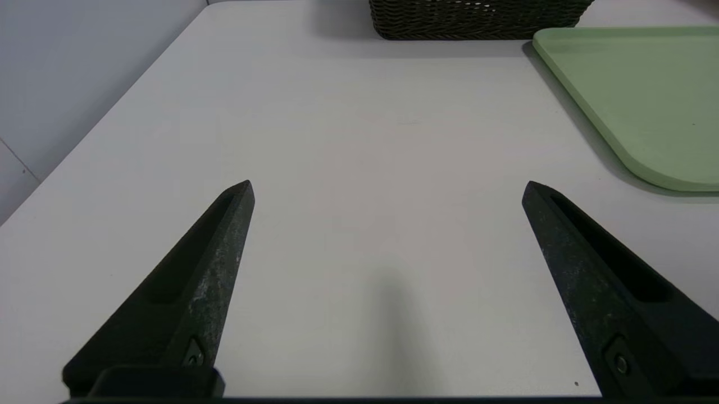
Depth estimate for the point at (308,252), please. 22.1 cm.
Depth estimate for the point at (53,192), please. 26.2 cm.
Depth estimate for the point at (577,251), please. 9.1 cm.
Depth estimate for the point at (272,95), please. 35.0 cm.
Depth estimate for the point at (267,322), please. 19.0 cm.
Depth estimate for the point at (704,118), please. 29.2 cm.
